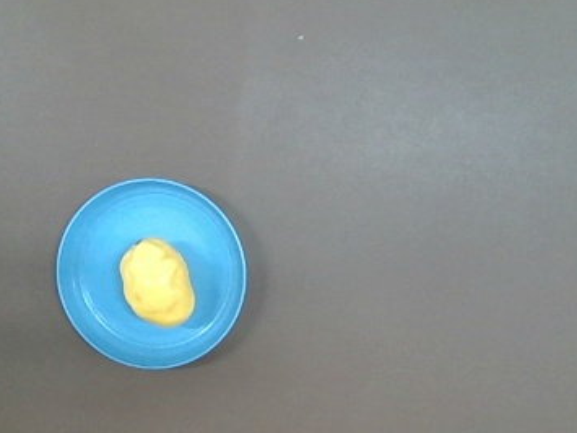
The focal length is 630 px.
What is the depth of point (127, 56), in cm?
64.5
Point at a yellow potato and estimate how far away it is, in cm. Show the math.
Location: (153, 271)
Opposite edges: (145, 239), (168, 326)
Span in pixels = √((168 - 145)² + (326 - 239)²) = 90 px
Physical span ≈ 9.0 cm
Distance from the camera = focal length · physical span / span in pixels = 630 · 9.0 / 90 = 63.0 cm
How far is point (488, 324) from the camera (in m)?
0.656
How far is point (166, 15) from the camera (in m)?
0.638
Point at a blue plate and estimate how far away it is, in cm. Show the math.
Location: (132, 210)
Opposite edges: (57, 274), (246, 274)
Span in pixels = 246 - 57 = 189 px
Physical span ≈ 19.8 cm
Distance from the camera = focal length · physical span / span in pixels = 630 · 19.8 / 189 = 66.0 cm
